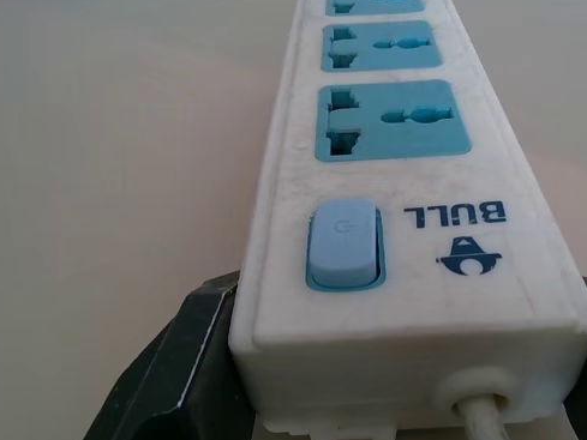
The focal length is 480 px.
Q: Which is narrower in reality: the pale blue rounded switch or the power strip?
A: pale blue rounded switch
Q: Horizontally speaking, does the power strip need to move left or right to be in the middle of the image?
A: left
